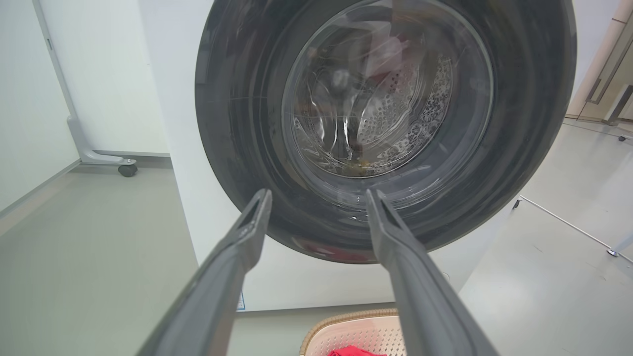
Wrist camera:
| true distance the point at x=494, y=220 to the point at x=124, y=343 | 0.763 meters. |
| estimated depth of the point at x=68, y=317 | 0.478 meters. |
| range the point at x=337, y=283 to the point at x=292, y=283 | 0.094 meters. |
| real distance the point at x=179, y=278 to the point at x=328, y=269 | 0.390 meters. |
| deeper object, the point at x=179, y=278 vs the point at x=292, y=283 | The point at x=179, y=278. |
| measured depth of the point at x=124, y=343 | 0.460 meters. |
